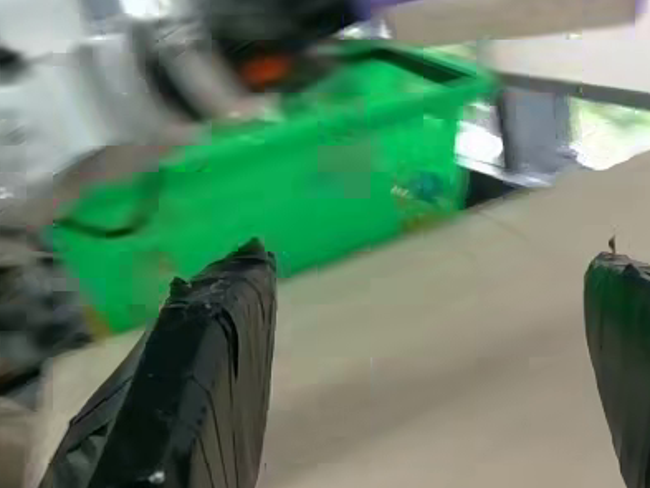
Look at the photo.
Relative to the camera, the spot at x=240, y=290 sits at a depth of 8.0 centimetres.
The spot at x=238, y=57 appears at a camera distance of 26.3 centimetres.
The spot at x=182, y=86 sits 26.5 centimetres from the camera.
